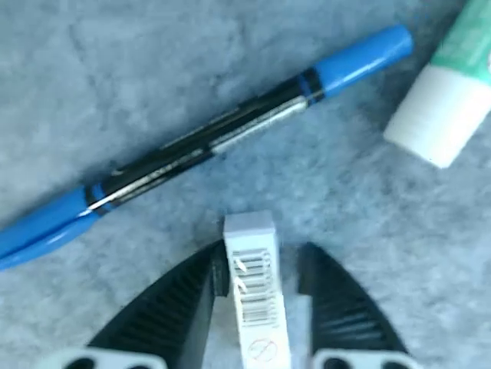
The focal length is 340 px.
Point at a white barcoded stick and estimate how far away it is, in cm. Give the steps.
Location: (249, 296)
Endpoints: (233, 295), (280, 289)
Apparent size = sqrt((280 - 233)^2 + (295 - 289)^2) = 47 px
Physical size: about 1.5 cm
Depth = focal length * physical size / apparent size = 340 * 1.5 / 47 = 10.9 cm
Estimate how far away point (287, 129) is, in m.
0.105
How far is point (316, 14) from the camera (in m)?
0.095
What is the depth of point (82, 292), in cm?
12.1
